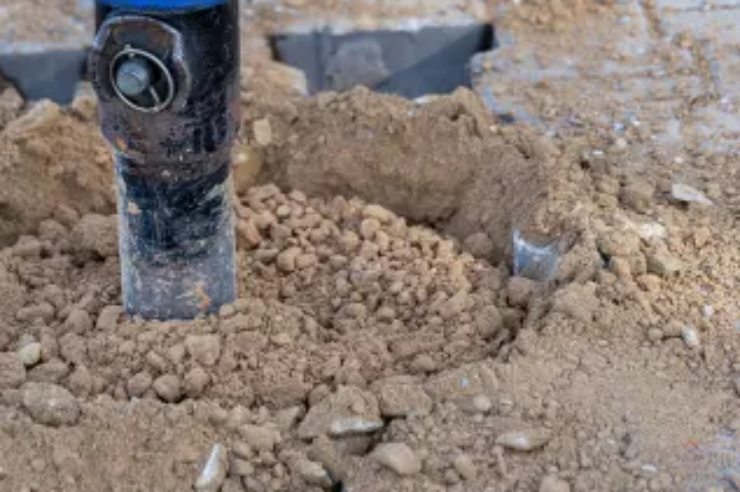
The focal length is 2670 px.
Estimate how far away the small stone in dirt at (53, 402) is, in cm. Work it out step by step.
Endpoints: (21, 405), (78, 405)
Physical span ~ 8.3 cm
Span in the image = 78 - 21 = 57 px
Depth = focal length * physical span / span in the image = 2670 * 8.3 / 57 = 388.8 cm
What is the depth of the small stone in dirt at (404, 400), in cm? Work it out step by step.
Endpoints: (377, 398), (431, 398)
Physical span ~ 7.8 cm
Span in the image = 431 - 377 = 54 px
Depth = focal length * physical span / span in the image = 2670 * 7.8 / 54 = 385.7 cm
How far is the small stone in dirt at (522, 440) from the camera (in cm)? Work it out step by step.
Endpoints: (495, 441), (549, 440)
Physical span ~ 7.7 cm
Span in the image = sqrt((549 - 495)**2 + (441 - 440)**2) = 54 px
Depth = focal length * physical span / span in the image = 2670 * 7.7 / 54 = 380.7 cm
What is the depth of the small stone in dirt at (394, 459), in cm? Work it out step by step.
Endpoints: (376, 446), (419, 471)
Physical span ~ 7.1 cm
Span in the image = sqrt((419 - 376)**2 + (471 - 446)**2) = 50 px
Depth = focal length * physical span / span in the image = 2670 * 7.1 / 50 = 379.1 cm
